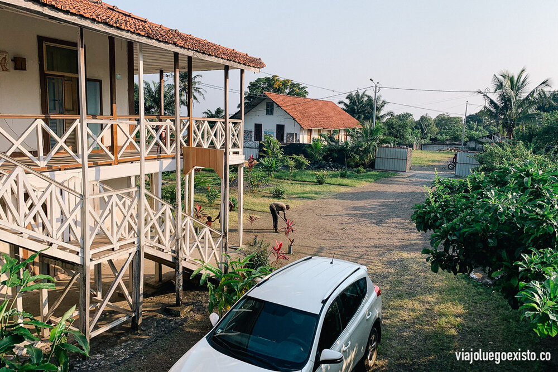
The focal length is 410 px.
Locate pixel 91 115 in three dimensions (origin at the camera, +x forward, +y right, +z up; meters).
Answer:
(8.95, -4.06, 1.52)

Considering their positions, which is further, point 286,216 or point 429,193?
point 286,216

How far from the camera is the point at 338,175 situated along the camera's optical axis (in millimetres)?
31016

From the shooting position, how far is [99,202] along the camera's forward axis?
10.1 metres

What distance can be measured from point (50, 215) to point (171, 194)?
909 centimetres

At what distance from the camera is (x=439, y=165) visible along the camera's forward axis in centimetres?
3897

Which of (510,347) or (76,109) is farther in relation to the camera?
(76,109)

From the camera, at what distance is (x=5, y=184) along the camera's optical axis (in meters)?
5.92

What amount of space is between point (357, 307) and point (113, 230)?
15.1ft

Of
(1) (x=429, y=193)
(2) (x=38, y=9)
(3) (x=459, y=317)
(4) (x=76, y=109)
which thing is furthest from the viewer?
(4) (x=76, y=109)

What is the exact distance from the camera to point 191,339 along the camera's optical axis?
25.2 feet

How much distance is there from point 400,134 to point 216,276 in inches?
1599

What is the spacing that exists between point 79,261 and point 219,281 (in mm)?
3657

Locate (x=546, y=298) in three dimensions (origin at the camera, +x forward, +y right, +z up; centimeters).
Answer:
(405, 262, -110)

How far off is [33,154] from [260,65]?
19.1ft

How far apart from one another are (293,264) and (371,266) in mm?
5304

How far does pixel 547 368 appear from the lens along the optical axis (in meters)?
6.61

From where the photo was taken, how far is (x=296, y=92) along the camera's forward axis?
5559 cm

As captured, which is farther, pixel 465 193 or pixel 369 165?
pixel 369 165

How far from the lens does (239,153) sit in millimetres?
11688

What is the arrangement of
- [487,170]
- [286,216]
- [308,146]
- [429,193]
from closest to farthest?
[429,193] → [286,216] → [487,170] → [308,146]

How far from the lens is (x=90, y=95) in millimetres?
10328

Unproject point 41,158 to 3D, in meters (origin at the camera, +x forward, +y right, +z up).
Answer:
(7.17, -4.11, 0.47)
